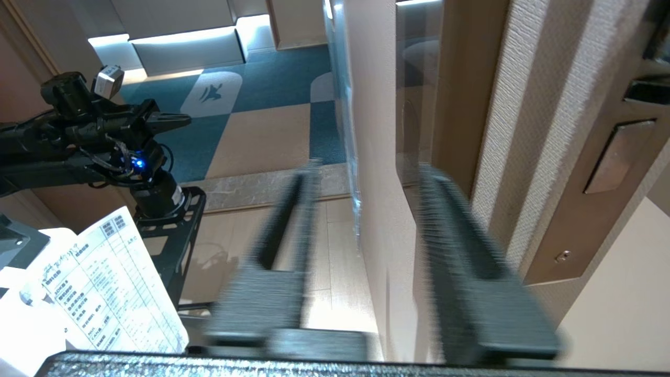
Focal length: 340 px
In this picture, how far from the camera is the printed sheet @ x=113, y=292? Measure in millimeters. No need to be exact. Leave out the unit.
440

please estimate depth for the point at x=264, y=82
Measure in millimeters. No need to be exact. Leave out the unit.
2700

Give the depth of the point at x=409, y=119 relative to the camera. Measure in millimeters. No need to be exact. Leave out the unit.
172

